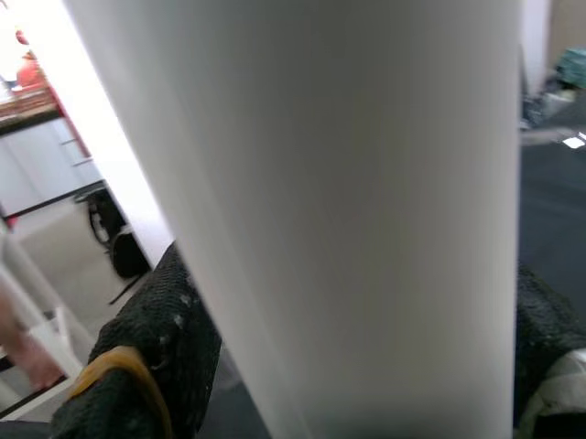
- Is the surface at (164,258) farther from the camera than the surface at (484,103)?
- yes
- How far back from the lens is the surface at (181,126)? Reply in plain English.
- The surface at (181,126) lies at roughly 45 mm from the camera.
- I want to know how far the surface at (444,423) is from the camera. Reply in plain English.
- The surface at (444,423) sits 59 mm from the camera.
